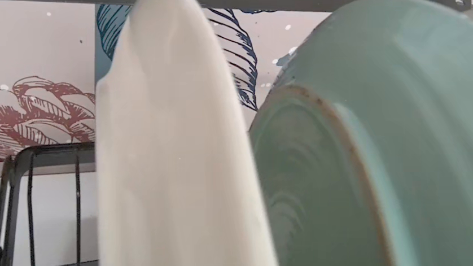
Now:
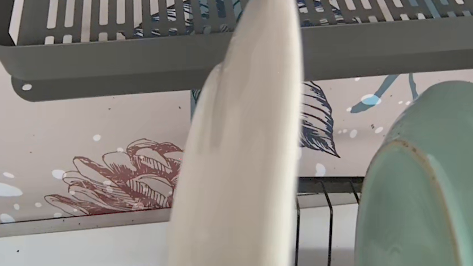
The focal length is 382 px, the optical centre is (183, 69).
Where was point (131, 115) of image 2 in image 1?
[18, 45]
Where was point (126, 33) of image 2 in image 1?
out of view
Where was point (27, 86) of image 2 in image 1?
out of view
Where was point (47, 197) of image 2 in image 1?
out of view
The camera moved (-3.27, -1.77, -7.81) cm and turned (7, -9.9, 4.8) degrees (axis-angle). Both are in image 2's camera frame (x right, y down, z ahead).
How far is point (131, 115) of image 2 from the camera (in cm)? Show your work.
Same point in image 1: (18, 45)
Lens distortion: small
Corrected for the turn = (18, 45) rotated by (-7, 9.9, -4.8) degrees = (92, 102)
Disparity in x = 92 − 131 = -39 px
Pixels from centre = 92 − 183 = -91 px
Depth = (focal length × move right − pixels from centre × move ahead) / disparity = (382 × (-3.27) − (-91) × (-7.81)) / (-39) = (-1249.14 − 710.71) / (-39) = -1959.85 / (-39) = 50.3 cm
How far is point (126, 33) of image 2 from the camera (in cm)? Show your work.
Same point in image 1: out of view, so can't triangulate
Depth by eye ≈ 30.7 cm
